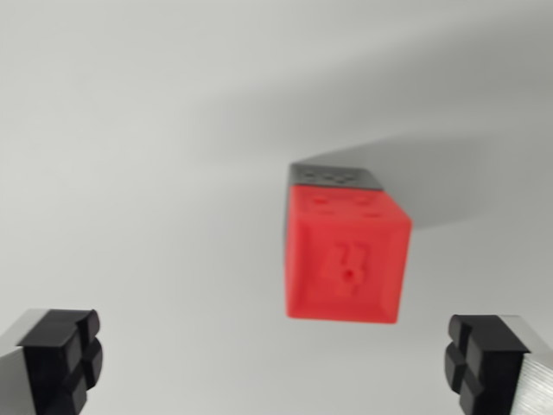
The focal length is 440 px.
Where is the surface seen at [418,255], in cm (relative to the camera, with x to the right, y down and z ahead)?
(9.9, 3.4, 32.1)

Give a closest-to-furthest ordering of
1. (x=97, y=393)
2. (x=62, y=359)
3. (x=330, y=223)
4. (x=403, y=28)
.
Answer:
1. (x=62, y=359)
2. (x=330, y=223)
3. (x=403, y=28)
4. (x=97, y=393)

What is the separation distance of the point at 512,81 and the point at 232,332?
264 millimetres

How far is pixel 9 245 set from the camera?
0.315 m

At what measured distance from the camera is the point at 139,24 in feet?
0.903

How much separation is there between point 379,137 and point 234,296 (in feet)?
0.512

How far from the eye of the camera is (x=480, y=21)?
0.907 ft

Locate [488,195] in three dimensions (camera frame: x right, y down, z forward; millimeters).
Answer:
(144, -9, 308)

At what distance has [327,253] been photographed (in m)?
0.206

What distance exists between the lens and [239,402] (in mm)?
356

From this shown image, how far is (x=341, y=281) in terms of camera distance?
21.0cm

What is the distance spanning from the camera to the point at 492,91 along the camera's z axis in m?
0.289

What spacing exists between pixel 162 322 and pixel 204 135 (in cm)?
14.7

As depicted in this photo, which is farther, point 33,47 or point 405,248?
point 33,47

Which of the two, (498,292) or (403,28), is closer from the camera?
(403,28)

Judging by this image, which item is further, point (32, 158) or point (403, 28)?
point (32, 158)

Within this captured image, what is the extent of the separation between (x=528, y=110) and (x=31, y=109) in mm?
327

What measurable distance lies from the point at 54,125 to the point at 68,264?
100 mm

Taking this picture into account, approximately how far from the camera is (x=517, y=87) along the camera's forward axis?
28.8 centimetres

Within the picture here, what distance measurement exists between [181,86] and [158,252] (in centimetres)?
11.8

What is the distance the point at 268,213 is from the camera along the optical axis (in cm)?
31.1

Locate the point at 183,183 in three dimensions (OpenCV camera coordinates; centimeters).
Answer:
(-6.9, -1.8, 30.4)

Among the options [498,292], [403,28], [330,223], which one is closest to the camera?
[330,223]
